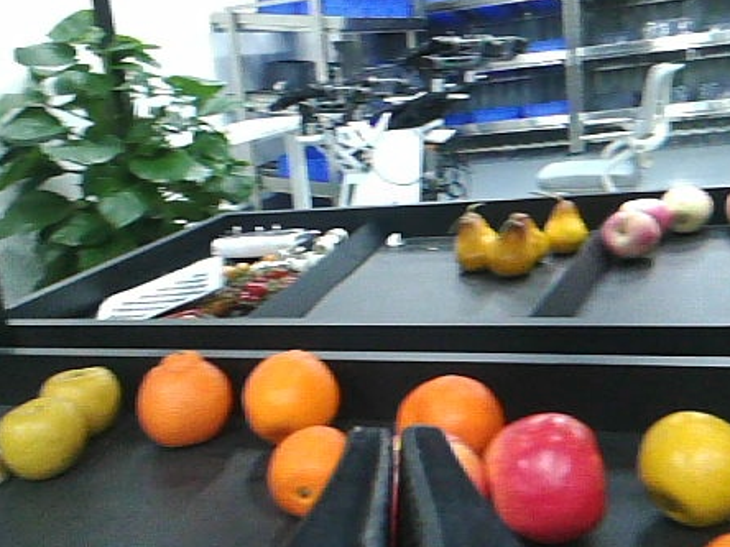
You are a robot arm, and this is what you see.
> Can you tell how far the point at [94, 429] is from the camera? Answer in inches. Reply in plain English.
Close to 34.6 inches.
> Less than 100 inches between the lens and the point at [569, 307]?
yep
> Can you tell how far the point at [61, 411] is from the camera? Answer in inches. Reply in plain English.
About 32.2 inches from the camera.
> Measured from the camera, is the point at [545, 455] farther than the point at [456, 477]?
yep
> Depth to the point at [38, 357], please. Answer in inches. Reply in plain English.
Estimated at 39.2 inches.
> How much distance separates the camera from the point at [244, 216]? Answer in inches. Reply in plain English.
69.0 inches or so.
